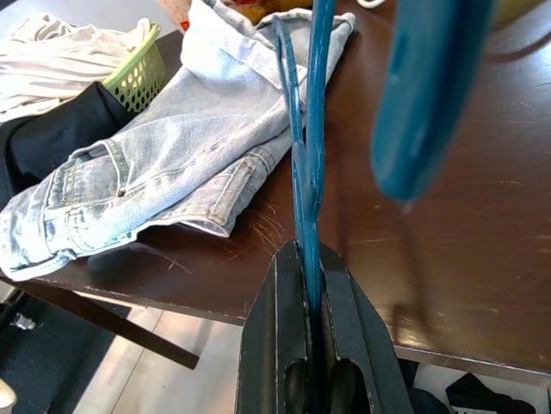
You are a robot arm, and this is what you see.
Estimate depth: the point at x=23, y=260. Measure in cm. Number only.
28.7
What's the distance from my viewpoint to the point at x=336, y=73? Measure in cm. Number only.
34.1
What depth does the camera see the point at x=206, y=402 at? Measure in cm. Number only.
93.0
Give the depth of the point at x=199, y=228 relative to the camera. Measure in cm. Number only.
27.5
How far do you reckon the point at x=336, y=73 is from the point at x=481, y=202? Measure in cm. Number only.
21.2
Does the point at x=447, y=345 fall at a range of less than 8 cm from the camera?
No
